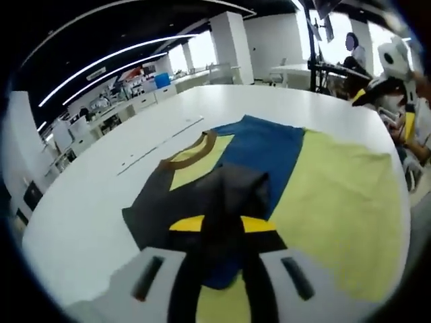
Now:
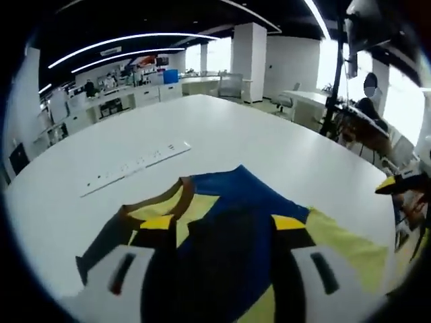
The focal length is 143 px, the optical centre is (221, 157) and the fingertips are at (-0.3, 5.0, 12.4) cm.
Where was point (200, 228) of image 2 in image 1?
[225, 154]
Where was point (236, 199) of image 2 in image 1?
[247, 133]
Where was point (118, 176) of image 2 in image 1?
[150, 148]
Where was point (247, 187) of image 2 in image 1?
[254, 125]
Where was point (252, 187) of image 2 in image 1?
[258, 124]
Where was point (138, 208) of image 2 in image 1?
[176, 156]
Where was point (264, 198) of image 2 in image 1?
[268, 128]
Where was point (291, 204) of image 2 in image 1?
[290, 128]
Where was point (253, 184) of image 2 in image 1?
[258, 123]
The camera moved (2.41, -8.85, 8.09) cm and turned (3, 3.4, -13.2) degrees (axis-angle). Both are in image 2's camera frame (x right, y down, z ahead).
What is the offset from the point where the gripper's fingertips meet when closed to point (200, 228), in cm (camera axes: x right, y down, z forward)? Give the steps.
Same point in image 1: (225, 154)
Lens distortion: too large to triangulate
Estimated depth ≈ 17.1 cm
Right of the camera ≈ -2.7 cm
Down from the camera ≈ 9.4 cm
Offset = (right, down, depth) − fingertips = (-2.7, 9.4, 17.1) − (-0.3, 5.0, 12.4) = (-2.4, 4.4, 4.7) cm
If I closed now, would that point be between the fingertips? no
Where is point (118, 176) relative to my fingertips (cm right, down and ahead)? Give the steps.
Same point in image 1: (150, 148)
Lens distortion: too large to triangulate
Estimated depth ≈ 24.4 cm
Right of the camera ≈ -21.8 cm
Down from the camera ≈ 4.0 cm
Offset = (right, down, depth) − fingertips = (-21.8, 4.0, 24.4) − (-0.3, 5.0, 12.4) = (-21.5, -1.0, 12.0) cm
If I closed now, would that point be between the fingertips? no
